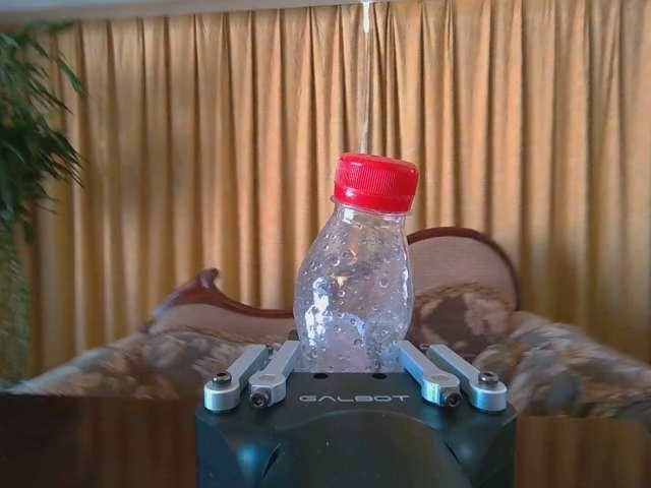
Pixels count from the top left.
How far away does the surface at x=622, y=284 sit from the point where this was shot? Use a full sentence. The camera is separated from the surface at x=622, y=284 by 218.9 centimeters.
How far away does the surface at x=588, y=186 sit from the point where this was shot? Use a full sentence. The camera is separated from the surface at x=588, y=186 by 218.0 centimeters.
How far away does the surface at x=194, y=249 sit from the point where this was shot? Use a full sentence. The camera is separated from the surface at x=194, y=249 by 242.5 centimeters.
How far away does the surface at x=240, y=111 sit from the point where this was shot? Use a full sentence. The camera is separated from the surface at x=240, y=111 by 233.9 centimeters.
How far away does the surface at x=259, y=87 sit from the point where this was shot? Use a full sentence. The camera is separated from the surface at x=259, y=87 by 232.2 centimeters.
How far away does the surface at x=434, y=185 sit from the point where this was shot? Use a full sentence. The camera is separated from the surface at x=434, y=185 by 228.9 centimeters.
